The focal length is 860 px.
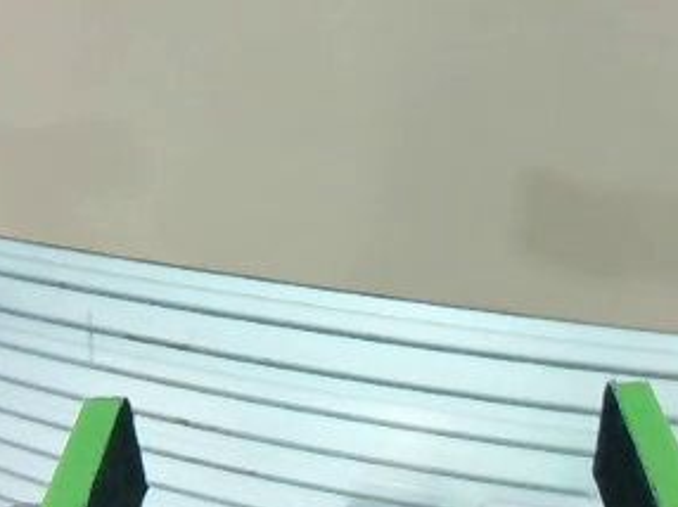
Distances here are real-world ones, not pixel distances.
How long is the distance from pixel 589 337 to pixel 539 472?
10.1 centimetres

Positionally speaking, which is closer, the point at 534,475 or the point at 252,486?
the point at 534,475

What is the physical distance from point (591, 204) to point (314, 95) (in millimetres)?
132

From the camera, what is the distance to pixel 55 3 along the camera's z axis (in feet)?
1.341

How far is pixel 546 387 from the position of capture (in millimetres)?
530

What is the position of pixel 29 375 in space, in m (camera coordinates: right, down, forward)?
(-0.247, 0.101, 0.658)

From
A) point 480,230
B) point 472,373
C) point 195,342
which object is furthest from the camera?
point 195,342

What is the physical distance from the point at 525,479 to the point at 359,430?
0.116 metres

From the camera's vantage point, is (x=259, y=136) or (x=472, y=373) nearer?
(x=259, y=136)

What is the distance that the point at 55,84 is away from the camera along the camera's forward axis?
0.421 m

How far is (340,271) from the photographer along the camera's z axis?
1.316ft

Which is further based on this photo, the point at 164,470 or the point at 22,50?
the point at 164,470

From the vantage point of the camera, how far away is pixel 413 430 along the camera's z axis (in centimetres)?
56.6

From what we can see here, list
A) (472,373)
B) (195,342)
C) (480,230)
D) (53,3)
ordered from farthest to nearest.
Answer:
(195,342) > (472,373) > (53,3) > (480,230)

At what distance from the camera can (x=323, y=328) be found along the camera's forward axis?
56.5 centimetres

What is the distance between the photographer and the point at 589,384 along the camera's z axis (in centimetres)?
52.1

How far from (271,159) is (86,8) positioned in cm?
12.3

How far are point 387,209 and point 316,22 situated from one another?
9.0 centimetres

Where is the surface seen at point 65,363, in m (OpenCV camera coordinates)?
(-0.211, 0.088, 0.643)

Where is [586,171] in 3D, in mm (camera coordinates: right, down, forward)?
(105, -34, 356)

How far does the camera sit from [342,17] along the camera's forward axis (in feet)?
1.209

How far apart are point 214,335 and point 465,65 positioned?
1.001 feet

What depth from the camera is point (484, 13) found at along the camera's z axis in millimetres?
350
